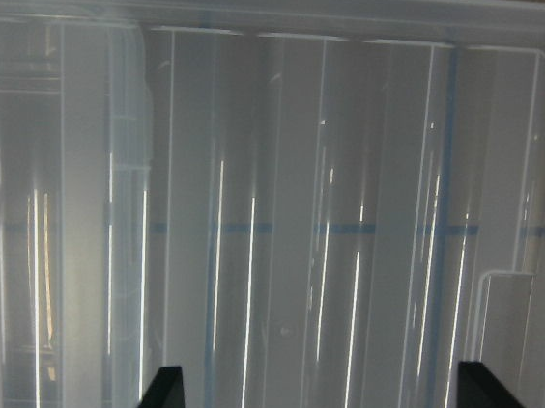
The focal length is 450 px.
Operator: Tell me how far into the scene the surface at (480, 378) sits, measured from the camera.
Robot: That's 13 cm.
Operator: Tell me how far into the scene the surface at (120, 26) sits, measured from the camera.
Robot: That's 27 cm.
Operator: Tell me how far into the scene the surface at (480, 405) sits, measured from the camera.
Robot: That's 13 cm.
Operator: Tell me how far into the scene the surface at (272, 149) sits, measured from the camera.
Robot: That's 29 cm.
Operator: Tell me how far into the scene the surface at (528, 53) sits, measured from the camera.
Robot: That's 26 cm.
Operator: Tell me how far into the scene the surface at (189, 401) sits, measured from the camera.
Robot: That's 31 cm.
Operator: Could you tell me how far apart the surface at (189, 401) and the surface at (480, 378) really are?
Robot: It comes to 23 cm.
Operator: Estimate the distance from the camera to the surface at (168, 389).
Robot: Roughly 13 cm from the viewpoint.
